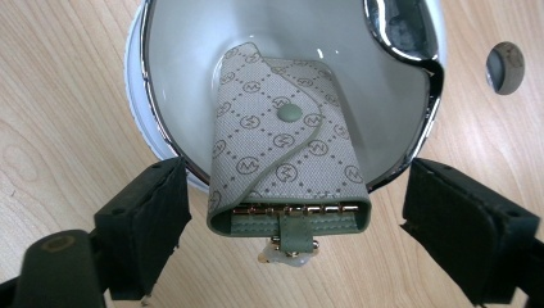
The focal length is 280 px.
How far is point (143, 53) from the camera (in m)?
0.11
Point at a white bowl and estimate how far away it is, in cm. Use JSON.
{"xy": [380, 49], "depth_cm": 9.7}
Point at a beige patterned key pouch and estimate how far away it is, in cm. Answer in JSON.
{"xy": [289, 194], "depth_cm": 10.3}
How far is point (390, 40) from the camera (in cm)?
9.6
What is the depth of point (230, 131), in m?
0.12
